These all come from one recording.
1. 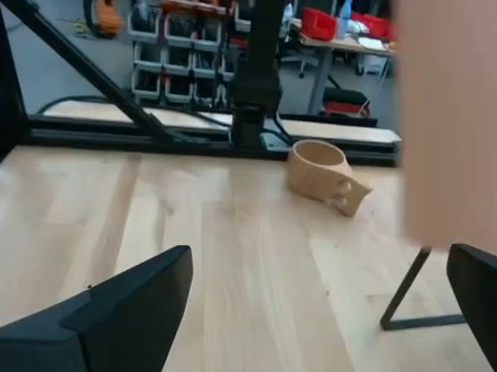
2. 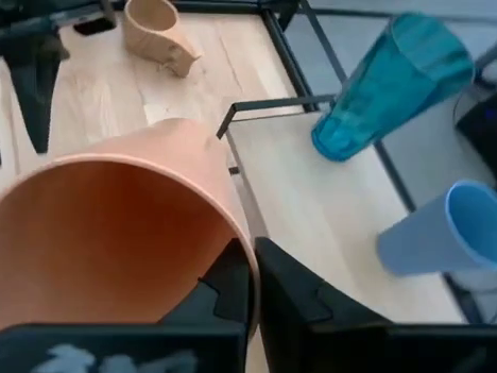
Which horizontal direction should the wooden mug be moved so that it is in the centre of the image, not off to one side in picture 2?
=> Right.
